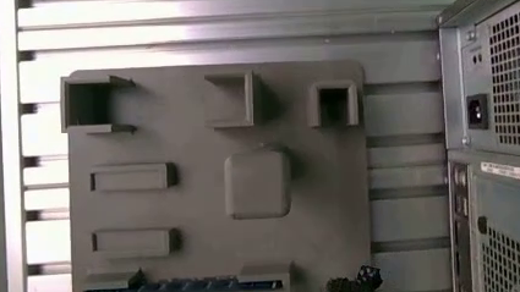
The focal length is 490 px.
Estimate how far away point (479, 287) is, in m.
0.305
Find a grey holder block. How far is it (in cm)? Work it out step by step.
Pixel: (86, 92)
Opposite edges: (97, 73), (97, 133)
Apparent span = 133 - 73 = 60 px
Physical span ≈ 3.9 cm
Depth = focal length · physical span / apparent span = 490 · 3.9 / 60 = 31.9 cm
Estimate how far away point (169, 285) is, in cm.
33.8
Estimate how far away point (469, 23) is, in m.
0.335
